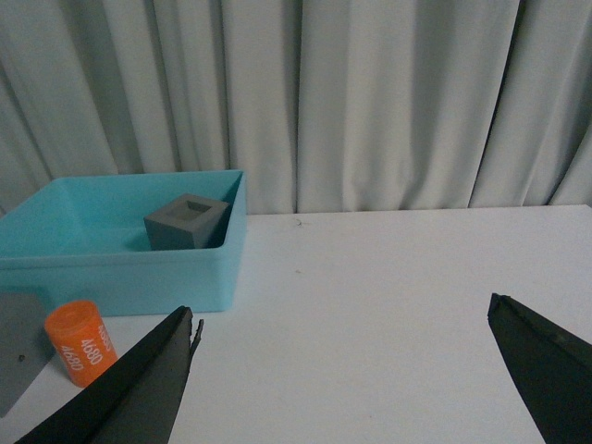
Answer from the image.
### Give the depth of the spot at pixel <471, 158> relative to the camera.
62.4 cm.

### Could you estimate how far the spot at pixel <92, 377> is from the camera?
37.4 cm.

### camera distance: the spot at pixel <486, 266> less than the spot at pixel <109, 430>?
No.

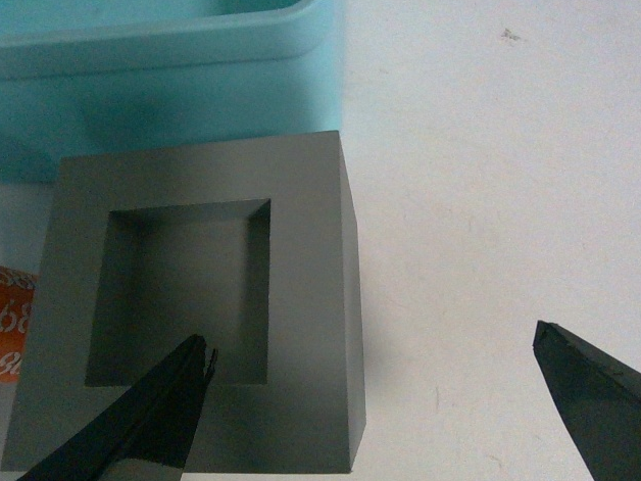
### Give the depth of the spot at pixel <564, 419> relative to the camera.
9.0 cm.

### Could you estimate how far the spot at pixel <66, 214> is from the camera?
12.5 cm.

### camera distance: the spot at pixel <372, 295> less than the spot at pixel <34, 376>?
No.

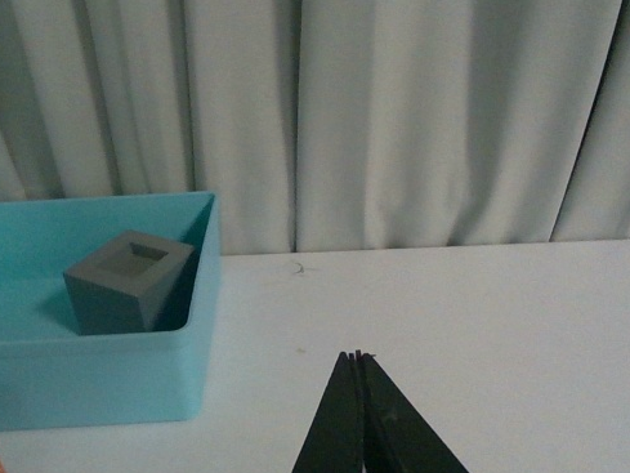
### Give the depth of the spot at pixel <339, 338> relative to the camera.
51.0 cm.

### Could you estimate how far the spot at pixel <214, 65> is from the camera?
51.0 cm.

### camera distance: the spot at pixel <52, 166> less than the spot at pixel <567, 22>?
No.

